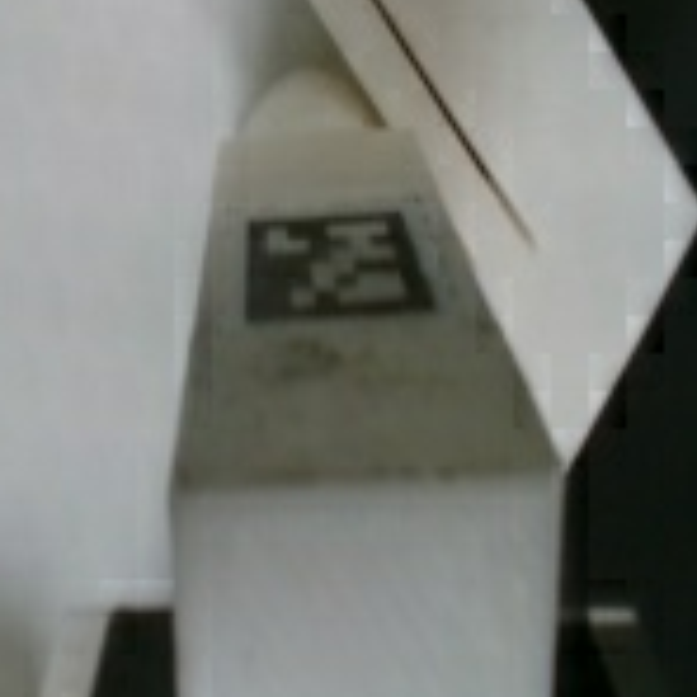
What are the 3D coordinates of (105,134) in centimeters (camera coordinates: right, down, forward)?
(-4.5, -2.3, 13.6)

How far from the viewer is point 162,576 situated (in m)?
0.154

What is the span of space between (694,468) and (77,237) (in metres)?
0.131

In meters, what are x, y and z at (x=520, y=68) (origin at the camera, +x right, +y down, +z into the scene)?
(0.027, -0.025, 0.117)

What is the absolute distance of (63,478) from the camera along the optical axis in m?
0.148

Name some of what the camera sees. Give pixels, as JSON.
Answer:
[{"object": "leg", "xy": [336, 459]}]

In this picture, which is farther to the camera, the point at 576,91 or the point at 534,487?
the point at 576,91

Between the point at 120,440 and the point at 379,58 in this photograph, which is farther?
the point at 120,440

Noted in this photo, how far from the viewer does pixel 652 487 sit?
0.546ft

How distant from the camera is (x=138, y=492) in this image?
15.0cm

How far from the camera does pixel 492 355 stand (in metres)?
0.064

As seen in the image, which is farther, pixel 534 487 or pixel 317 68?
pixel 317 68

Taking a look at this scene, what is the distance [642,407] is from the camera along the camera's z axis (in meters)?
0.162

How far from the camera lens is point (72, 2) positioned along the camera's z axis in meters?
0.131

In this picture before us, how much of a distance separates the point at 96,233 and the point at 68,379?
1.8 centimetres

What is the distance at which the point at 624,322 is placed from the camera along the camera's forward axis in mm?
127

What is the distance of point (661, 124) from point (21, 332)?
0.127 m

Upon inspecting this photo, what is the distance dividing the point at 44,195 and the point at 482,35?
3.22 inches
